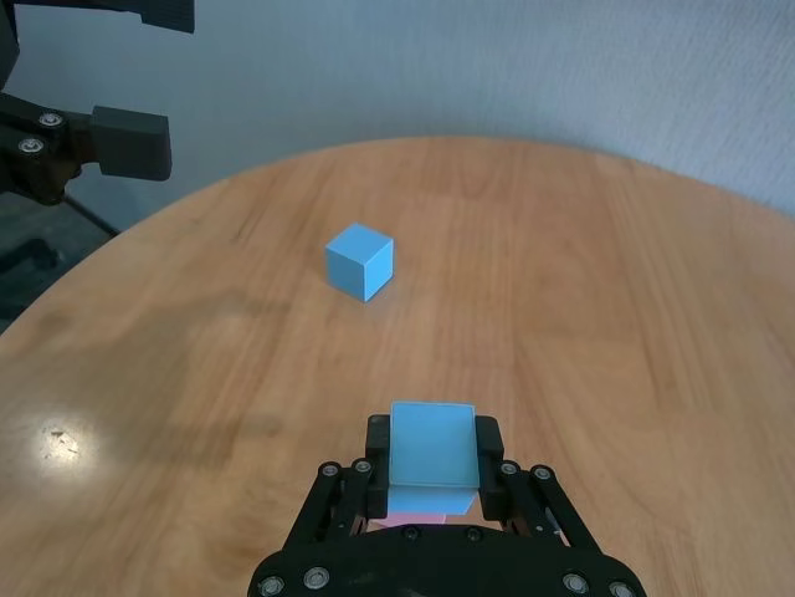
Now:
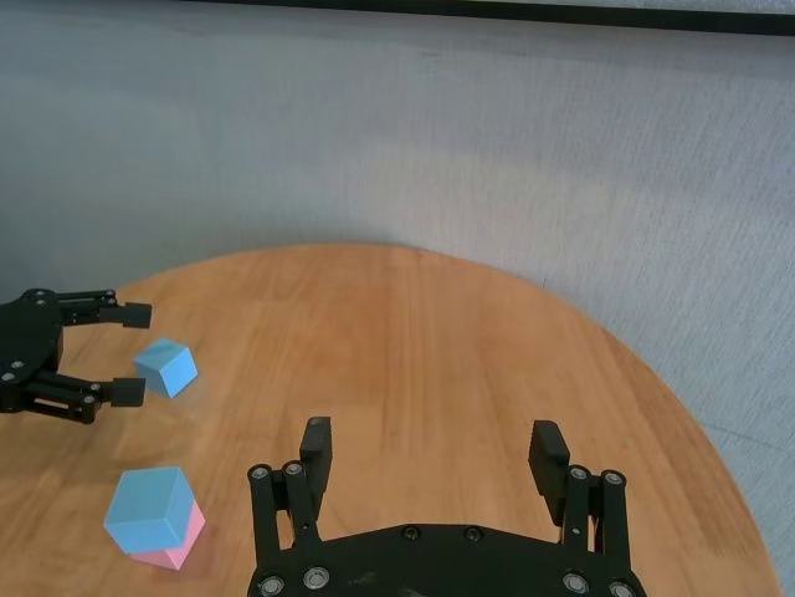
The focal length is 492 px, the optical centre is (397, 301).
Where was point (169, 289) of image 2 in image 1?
[331, 170]
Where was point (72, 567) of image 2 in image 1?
[289, 503]
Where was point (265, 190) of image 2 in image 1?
[428, 68]
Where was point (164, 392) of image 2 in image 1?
[360, 293]
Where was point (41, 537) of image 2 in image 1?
[242, 457]
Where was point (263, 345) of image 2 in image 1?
[466, 250]
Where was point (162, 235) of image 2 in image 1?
[279, 118]
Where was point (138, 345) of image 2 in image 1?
[309, 231]
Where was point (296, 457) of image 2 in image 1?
[547, 398]
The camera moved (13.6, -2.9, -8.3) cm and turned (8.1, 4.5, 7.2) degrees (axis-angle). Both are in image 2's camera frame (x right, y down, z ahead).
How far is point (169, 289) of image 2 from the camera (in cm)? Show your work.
Match in image 1: (331, 170)
Lens distortion: small
Corrected for the turn = (331, 170) rotated by (-8.1, -4.5, -7.2) degrees = (282, 252)
Parallax in x = 282 - 169 = 113 px
Pixels from centre = 282 - 397 = -115 px
Depth = (focal length * move right - pixels from centre * move ahead) / parallax = (492 * 13.6 - (-115) * (-8.3)) / 113 = (6691.2 - 954.5) / 113 = 5736.7 / 113 = 50.8 cm
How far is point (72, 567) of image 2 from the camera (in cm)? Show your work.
Match in image 1: (289, 503)
Lens distortion: small
Corrected for the turn = (289, 503) rotated by (-8.1, -4.5, -7.2) degrees = (271, 611)
Parallax in x = 271 - 72 = 199 px
Pixels from centre = 271 - 397 = -126 px
Depth = (focal length * move right - pixels from centre * move ahead) / parallax = (492 * 13.6 - (-126) * (-8.3)) / 199 = (6691.2 - 1045.8) / 199 = 5645.4 / 199 = 28.4 cm
